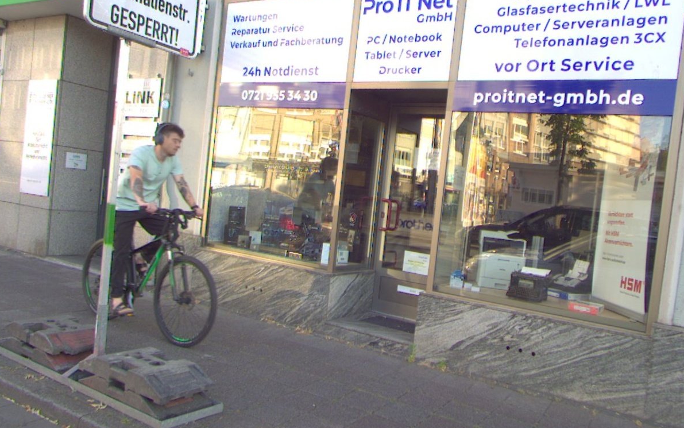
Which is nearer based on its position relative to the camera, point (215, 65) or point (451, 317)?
point (451, 317)

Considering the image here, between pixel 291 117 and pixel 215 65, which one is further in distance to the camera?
pixel 291 117

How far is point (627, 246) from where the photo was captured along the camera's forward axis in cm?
445

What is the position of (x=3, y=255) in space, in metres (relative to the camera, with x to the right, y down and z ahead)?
(-4.74, 0.57, 8.23)

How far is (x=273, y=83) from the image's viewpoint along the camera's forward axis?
600 cm

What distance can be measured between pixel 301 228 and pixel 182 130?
6.39ft

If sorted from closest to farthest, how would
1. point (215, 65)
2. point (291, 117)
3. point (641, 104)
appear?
1. point (641, 104)
2. point (215, 65)
3. point (291, 117)

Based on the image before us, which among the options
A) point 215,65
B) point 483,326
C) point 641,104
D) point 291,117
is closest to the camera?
point 641,104

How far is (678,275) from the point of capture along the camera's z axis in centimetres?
390

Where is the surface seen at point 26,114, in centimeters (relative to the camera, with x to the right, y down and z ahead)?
(-454, -138, 846)

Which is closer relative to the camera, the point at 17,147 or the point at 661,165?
the point at 661,165

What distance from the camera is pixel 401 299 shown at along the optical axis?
594 cm

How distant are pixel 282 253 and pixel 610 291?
3.34 metres

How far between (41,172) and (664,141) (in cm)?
772

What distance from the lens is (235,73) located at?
248 inches

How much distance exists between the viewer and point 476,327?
459 cm

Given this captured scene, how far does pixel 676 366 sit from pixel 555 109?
6.55 ft

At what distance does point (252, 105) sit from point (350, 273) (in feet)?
6.62

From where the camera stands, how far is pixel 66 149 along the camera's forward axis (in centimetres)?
815

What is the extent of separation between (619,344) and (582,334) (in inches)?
10.3

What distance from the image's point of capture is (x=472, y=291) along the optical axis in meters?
4.95

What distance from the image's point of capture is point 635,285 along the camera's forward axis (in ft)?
14.1

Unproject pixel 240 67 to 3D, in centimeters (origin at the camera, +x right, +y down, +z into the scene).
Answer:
(-110, -153, 627)
